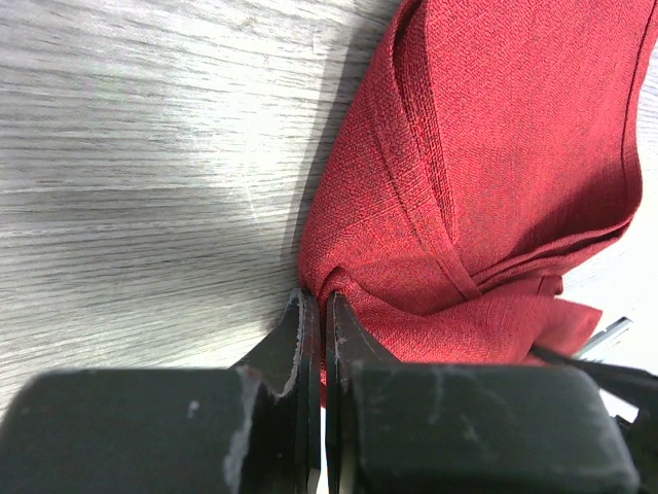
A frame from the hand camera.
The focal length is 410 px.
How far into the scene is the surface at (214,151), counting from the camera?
The surface at (214,151) sits 0.105 meters from the camera.

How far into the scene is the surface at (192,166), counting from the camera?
The surface at (192,166) sits 0.104 meters from the camera.

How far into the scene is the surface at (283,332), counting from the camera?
The surface at (283,332) sits 0.099 meters from the camera.

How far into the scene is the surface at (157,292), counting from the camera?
The surface at (157,292) sits 0.115 meters from the camera.

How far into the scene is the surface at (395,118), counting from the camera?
The surface at (395,118) sits 0.121 meters from the camera.

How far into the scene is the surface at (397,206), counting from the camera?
The surface at (397,206) sits 0.137 meters from the camera.

